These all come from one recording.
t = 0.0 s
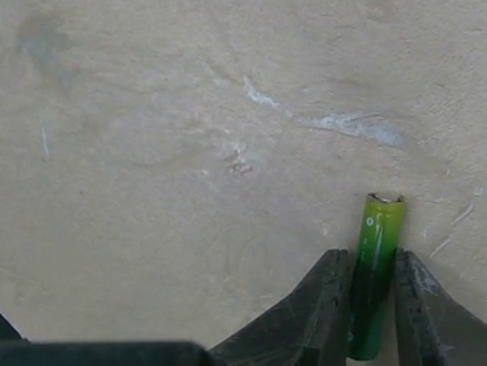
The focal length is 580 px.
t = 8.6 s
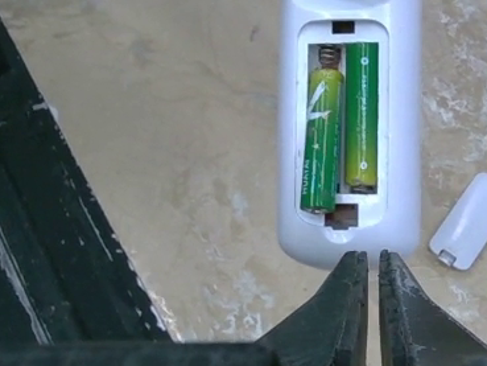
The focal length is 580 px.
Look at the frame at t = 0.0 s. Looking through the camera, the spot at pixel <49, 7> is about 6.8 inches away.
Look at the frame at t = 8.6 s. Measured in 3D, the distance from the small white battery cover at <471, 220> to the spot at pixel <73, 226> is 9.6 inches.
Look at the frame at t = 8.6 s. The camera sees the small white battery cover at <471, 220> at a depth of 12.5 inches.
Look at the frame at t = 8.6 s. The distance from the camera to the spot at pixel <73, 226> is 15.2 inches.
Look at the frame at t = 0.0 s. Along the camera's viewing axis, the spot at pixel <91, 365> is 1.4 inches out.
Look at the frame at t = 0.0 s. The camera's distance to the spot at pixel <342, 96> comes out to 5.8 inches.
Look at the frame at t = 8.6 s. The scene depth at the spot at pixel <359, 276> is 4.7 inches.
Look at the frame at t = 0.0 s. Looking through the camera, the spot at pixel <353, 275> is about 5.9 inches away.
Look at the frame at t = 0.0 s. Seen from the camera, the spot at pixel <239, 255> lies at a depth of 6.5 inches.
